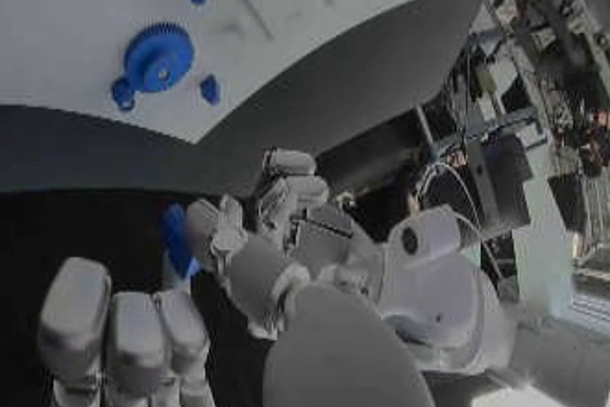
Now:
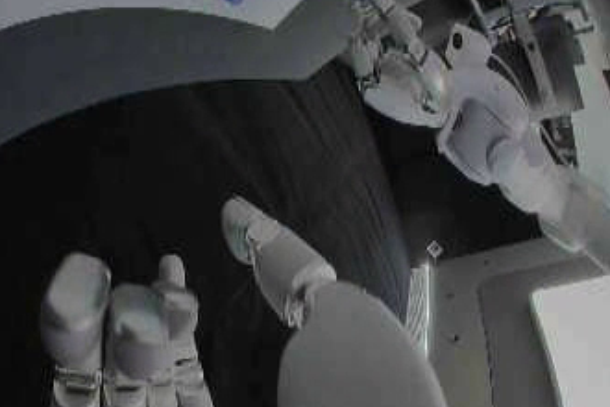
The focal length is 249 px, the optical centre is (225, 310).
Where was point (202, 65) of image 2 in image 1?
[112, 172]
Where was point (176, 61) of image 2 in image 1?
[76, 165]
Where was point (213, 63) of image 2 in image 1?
[127, 171]
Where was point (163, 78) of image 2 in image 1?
[63, 181]
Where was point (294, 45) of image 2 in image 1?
[229, 162]
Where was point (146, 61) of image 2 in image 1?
[35, 162]
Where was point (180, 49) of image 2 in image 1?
[77, 152]
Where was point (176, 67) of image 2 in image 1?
[77, 171]
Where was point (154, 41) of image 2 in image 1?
[39, 141]
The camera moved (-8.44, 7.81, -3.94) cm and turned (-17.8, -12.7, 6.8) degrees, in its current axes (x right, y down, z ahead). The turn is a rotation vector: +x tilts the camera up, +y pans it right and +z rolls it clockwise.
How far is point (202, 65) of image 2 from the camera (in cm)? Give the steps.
In image 1: (112, 172)
Lens distortion: too large to triangulate
Estimated depth ≈ 33.4 cm
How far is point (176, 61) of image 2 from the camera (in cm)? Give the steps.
In image 1: (76, 165)
Lens distortion: too large to triangulate
Estimated depth ≈ 28.6 cm
